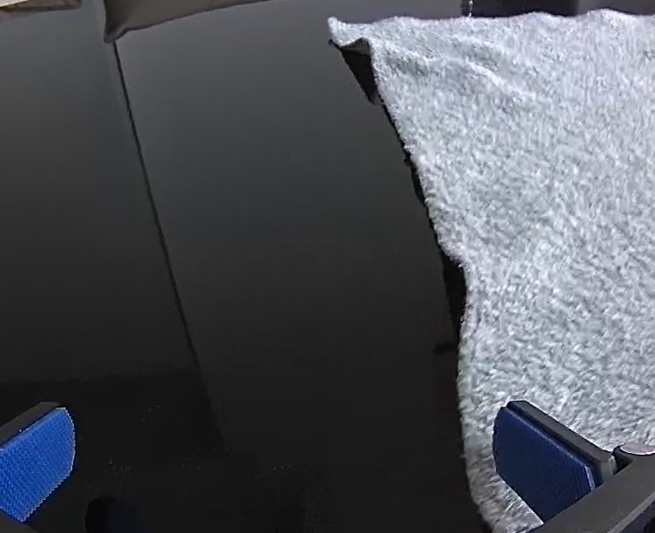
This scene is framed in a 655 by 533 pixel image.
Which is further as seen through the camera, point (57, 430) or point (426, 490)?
point (426, 490)

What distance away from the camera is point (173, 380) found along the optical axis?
7.81 inches

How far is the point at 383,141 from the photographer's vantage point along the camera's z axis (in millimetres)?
288

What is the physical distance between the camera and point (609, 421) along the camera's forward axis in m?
0.171

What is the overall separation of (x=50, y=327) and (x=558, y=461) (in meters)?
0.176

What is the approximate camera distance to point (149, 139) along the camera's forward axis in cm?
30.3

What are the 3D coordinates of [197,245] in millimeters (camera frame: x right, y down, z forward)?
(-49, -8, 244)

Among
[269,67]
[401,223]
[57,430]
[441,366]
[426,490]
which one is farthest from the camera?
[269,67]

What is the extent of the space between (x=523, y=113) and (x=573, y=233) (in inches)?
3.48

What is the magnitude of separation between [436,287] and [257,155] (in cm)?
11.0

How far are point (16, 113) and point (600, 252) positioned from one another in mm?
316

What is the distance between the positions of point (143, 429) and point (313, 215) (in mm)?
108

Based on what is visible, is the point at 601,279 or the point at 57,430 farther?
the point at 601,279

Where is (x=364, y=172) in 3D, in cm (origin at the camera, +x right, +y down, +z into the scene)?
(1.5, -4.0, 27.2)

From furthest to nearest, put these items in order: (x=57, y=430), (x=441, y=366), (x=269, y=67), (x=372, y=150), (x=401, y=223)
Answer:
(x=269, y=67) > (x=372, y=150) > (x=401, y=223) > (x=441, y=366) > (x=57, y=430)

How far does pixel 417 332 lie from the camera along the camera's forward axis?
0.206 metres

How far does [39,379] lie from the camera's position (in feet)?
0.655

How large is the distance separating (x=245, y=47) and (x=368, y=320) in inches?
9.05

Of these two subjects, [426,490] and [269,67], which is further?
[269,67]

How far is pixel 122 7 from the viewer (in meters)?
0.458

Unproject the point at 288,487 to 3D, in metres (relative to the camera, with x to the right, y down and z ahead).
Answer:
(-0.010, 0.060, 0.169)

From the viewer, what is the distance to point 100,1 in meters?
0.475

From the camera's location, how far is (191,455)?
0.584 ft
